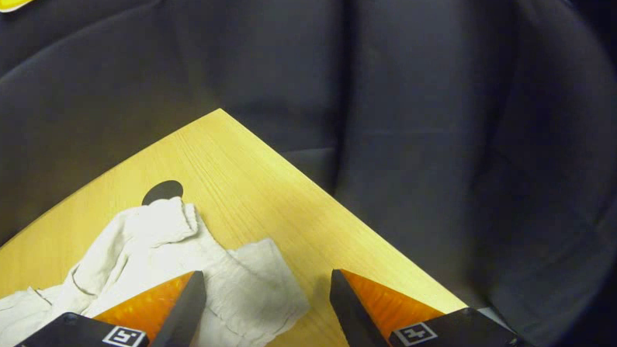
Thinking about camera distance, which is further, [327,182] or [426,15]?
[327,182]

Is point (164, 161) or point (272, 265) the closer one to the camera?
point (272, 265)

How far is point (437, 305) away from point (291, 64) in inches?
16.63

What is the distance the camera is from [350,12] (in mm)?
307

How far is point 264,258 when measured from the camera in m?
0.195

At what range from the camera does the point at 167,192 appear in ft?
0.917

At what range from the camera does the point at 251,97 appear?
0.417m

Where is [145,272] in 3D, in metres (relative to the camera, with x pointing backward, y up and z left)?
(-0.165, -0.100, 0.137)

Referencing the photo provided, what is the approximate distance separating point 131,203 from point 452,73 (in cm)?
50.2

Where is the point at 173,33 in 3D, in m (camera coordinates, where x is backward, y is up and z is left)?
(-0.246, 0.217, 0.172)

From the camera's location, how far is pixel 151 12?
0.196m

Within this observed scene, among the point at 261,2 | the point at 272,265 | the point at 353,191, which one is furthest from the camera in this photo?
the point at 353,191

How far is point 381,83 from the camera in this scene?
0.360m

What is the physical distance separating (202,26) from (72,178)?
1.158ft

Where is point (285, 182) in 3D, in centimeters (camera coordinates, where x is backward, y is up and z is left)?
(-27.9, -1.2, 2.6)

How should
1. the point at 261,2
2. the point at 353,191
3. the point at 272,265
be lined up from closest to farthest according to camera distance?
the point at 272,265 → the point at 261,2 → the point at 353,191

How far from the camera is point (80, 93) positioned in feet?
0.680

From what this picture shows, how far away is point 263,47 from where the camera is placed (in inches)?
13.59

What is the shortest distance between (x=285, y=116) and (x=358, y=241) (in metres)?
0.324

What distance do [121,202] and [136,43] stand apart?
9.93 inches

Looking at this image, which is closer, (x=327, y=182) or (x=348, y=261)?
(x=348, y=261)

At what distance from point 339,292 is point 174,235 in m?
0.147

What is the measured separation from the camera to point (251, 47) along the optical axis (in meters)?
0.337
